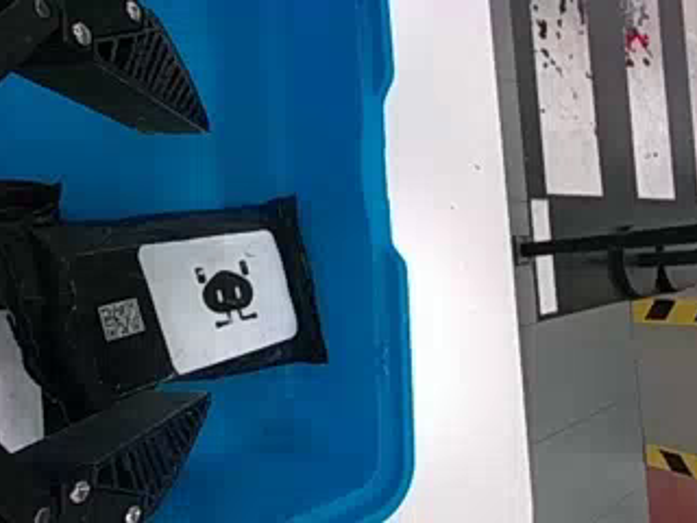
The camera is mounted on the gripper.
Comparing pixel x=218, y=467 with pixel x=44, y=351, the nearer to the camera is pixel x=44, y=351.
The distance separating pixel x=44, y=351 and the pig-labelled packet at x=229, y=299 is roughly 0.07 m.
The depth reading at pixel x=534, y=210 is 1.63 m.
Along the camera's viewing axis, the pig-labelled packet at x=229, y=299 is 0.21 m out.
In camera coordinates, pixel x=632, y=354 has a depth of 1.97 m.
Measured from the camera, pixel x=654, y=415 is 1.94 m away.
